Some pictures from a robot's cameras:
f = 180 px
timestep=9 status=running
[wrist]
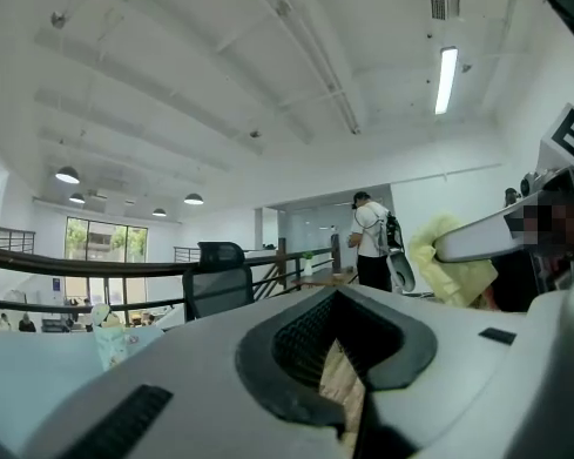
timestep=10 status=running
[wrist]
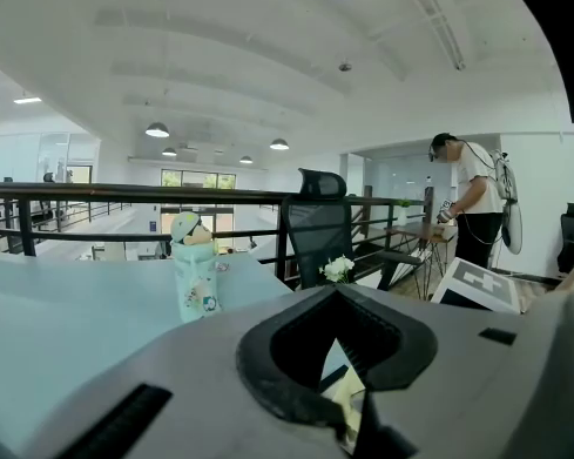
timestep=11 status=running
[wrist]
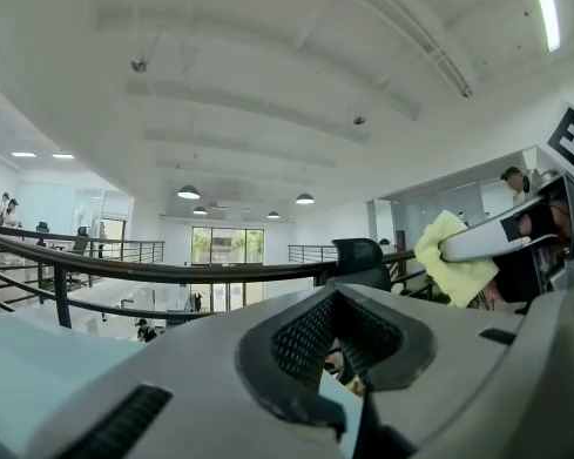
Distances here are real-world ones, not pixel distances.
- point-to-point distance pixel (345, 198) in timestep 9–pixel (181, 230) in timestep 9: 5.76 m.
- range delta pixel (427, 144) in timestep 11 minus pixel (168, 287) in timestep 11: -2.92 m.
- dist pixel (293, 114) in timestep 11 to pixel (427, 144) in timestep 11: 2.87 m.
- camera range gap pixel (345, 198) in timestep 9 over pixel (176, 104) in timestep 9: 1.63 m.
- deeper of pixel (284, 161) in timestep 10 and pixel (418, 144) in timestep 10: Pixel (284, 161) in timestep 10.
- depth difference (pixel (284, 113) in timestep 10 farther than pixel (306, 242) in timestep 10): 3.72 m.
